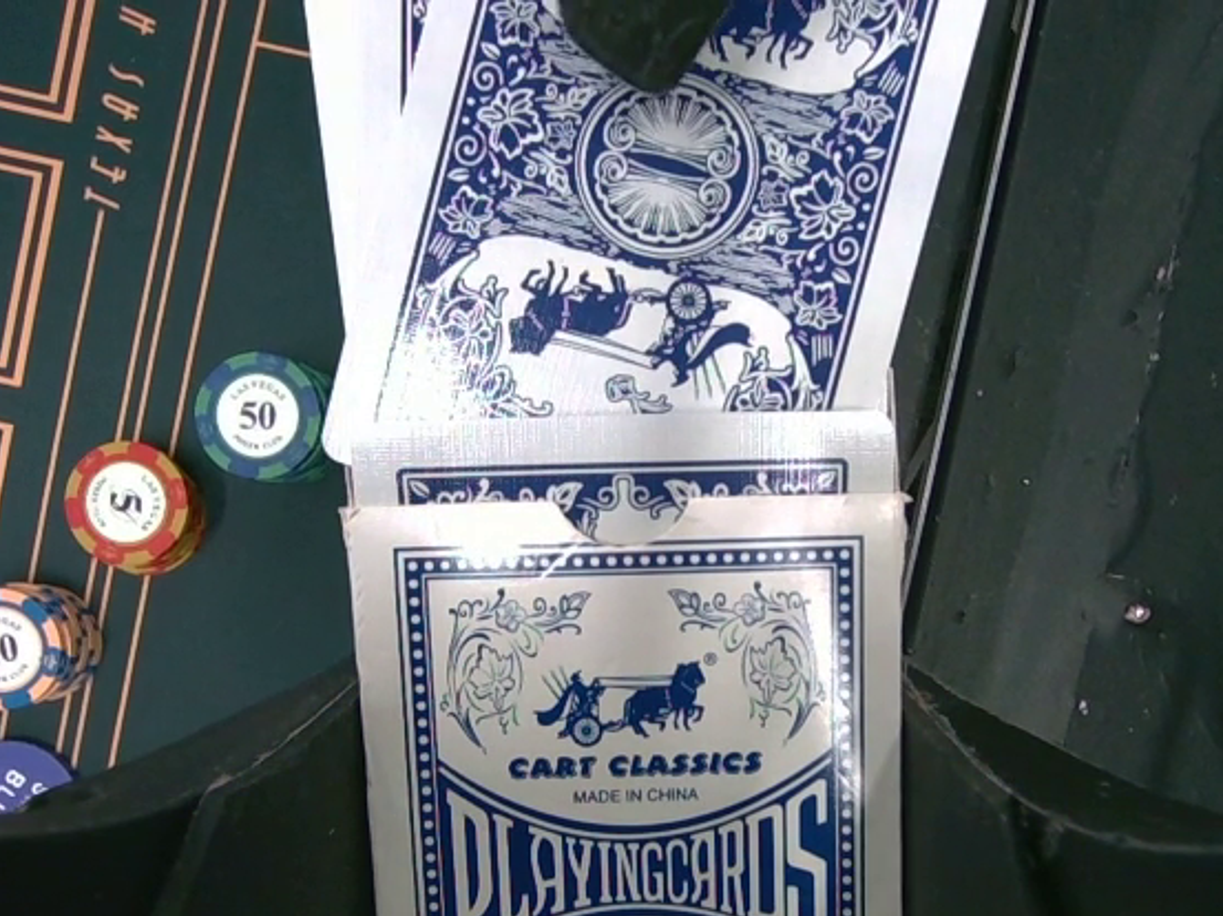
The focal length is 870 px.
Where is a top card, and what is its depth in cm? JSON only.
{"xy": [602, 244], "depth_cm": 10.1}
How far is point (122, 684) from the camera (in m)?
0.301
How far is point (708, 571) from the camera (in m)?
0.102
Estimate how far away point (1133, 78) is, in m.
0.299
